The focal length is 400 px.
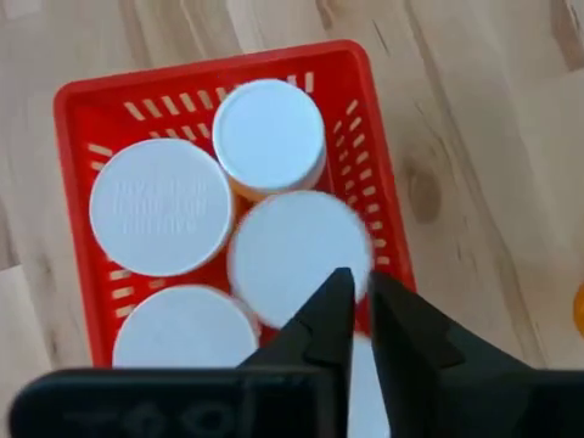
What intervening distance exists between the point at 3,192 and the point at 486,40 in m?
0.256

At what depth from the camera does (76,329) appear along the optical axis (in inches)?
7.75

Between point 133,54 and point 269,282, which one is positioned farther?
point 133,54

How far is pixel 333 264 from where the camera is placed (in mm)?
125

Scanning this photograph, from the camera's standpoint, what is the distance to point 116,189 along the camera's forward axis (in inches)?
5.16

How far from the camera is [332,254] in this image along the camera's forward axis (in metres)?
0.125

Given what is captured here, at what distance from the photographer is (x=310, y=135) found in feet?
0.417

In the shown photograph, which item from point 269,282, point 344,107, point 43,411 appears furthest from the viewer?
point 344,107

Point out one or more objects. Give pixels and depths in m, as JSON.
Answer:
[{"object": "red basket", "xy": [371, 200], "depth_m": 0.152}]

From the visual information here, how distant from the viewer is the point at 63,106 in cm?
14.6

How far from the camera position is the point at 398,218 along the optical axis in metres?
0.141

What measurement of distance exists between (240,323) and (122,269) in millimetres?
59

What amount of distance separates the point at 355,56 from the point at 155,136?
0.308 ft

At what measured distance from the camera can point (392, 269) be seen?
0.474 feet

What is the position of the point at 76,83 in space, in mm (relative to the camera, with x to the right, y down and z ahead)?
(-77, -48, 148)

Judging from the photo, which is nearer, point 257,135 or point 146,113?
point 257,135

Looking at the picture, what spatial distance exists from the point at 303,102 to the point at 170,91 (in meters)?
0.057

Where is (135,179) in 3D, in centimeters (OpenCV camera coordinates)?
(-5.0, -1.3, 13.1)
